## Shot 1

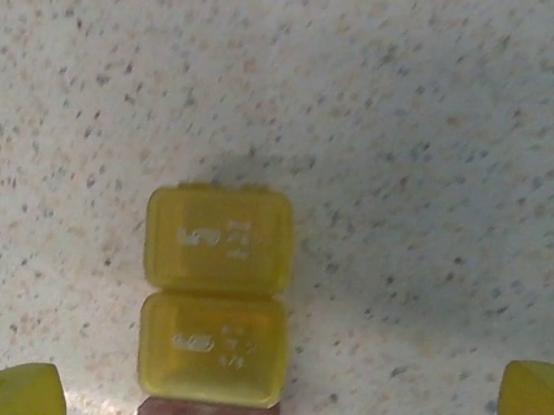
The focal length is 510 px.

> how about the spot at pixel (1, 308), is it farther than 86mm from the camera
Yep.
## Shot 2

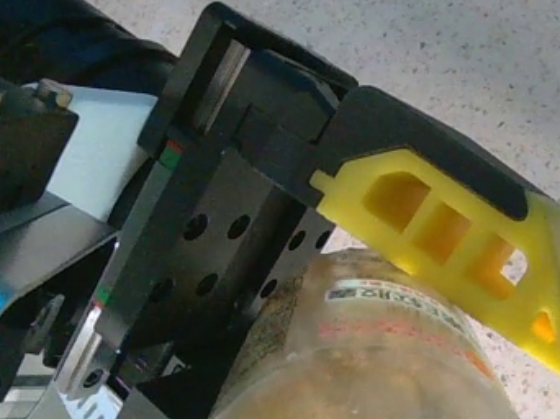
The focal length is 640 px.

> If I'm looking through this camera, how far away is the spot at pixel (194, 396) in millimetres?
150
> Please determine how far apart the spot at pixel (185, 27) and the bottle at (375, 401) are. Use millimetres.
461
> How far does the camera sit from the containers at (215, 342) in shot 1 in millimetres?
138
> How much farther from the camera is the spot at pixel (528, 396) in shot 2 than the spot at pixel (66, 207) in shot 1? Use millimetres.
139
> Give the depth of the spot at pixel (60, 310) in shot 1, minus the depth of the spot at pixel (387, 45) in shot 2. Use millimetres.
-227
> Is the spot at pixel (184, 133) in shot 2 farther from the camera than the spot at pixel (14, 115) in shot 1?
Nope.
